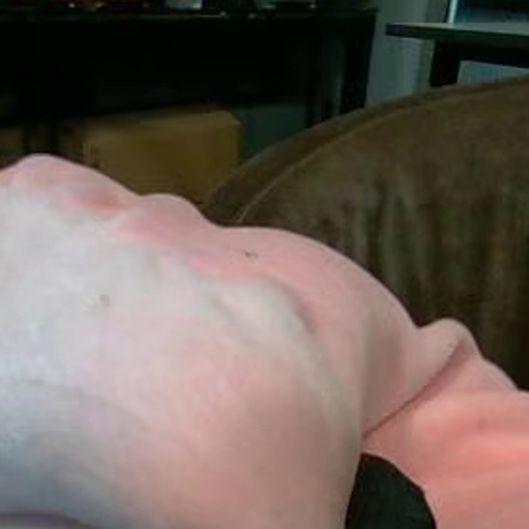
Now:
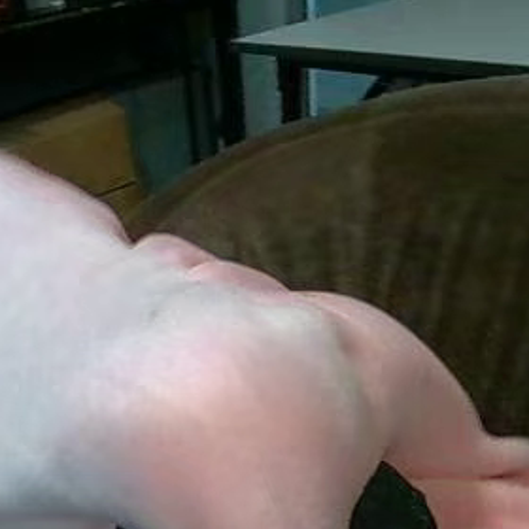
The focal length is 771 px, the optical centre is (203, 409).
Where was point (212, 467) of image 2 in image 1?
moved
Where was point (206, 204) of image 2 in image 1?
[356, 147]
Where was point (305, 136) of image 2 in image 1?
[481, 93]
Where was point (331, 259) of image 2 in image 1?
[490, 230]
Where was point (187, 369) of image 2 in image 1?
moved
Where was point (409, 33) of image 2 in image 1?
out of view
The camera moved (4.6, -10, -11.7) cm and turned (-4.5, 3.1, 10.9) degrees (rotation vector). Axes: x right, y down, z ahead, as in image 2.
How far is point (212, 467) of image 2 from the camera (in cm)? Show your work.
Match in image 1: it moved, so can't triangulate
Depth by eye ≈ 6.2 cm
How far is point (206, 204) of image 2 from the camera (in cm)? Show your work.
Match in image 1: (356, 147)
Lens distortion: small
Without the rotation = (356, 147) rotated by (4.5, -3.1, -10.9) degrees = (258, 59)
Parallax in y = 59 − 204 = -145 px
Pixels from centre = 59 − 409 = -350 px
Depth = (focal length × move down − pixels from centre × move ahead) / parallax = (771 × (-10) − (-350) × (-11.7)) / (-145) = (-7710 − 4095) / (-145) = -11805 / (-145) = 81.4 cm
